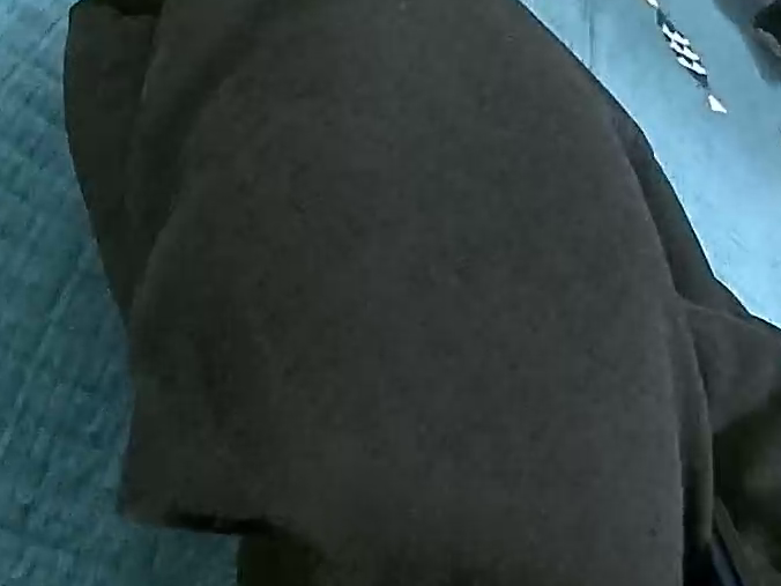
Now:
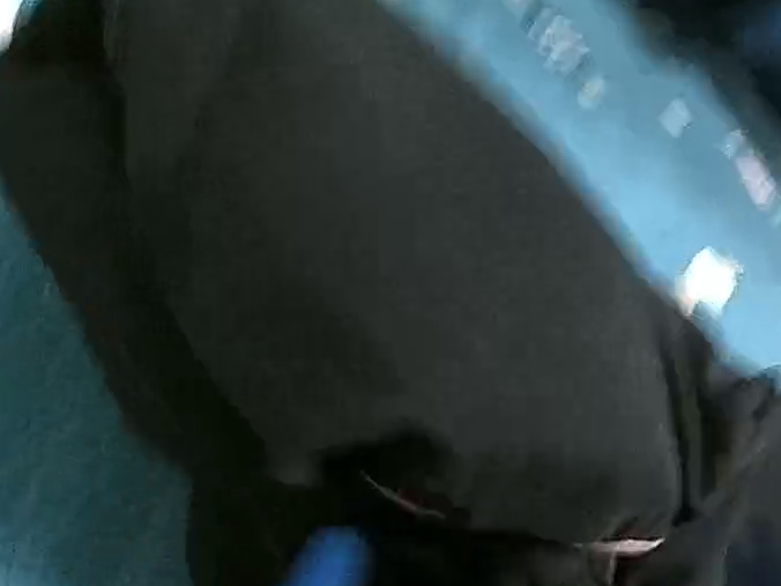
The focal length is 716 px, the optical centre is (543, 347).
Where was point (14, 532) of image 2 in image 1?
[81, 517]
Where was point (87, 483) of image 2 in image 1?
hidden
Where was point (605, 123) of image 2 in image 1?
[719, 139]
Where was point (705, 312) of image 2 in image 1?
out of view
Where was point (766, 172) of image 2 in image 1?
out of view
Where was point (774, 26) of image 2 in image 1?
out of view
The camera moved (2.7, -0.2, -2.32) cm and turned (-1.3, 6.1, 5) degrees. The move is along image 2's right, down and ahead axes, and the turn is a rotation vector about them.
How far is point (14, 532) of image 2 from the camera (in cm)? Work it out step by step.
In image 1: (81, 517)
Lens distortion: too large to triangulate
Depth ≈ 19.9 cm
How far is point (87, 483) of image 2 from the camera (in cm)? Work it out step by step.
In image 1: hidden, so can't triangulate
Depth ≈ 23.0 cm
